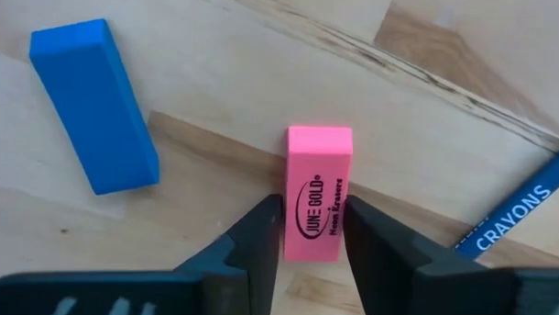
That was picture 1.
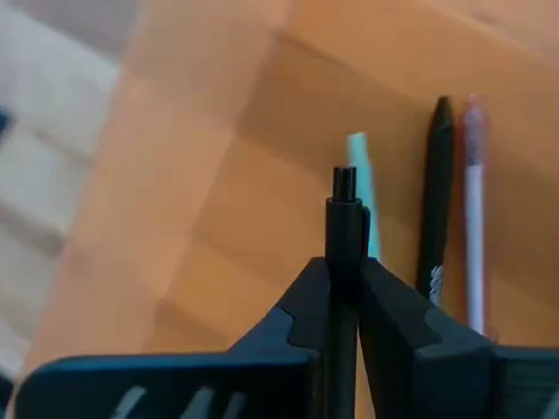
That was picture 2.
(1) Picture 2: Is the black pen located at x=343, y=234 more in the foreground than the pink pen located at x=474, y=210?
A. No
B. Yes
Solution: B
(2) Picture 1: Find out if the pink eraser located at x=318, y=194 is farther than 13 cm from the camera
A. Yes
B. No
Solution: B
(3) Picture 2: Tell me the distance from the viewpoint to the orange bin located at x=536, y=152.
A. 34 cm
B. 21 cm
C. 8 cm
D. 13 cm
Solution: D
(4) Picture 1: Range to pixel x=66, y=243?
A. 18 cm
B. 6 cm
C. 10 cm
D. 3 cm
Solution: C
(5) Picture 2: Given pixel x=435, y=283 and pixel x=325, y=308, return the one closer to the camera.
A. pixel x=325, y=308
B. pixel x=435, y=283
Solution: A
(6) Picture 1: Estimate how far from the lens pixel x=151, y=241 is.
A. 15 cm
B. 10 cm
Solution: B
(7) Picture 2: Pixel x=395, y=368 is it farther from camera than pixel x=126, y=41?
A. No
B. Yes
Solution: A
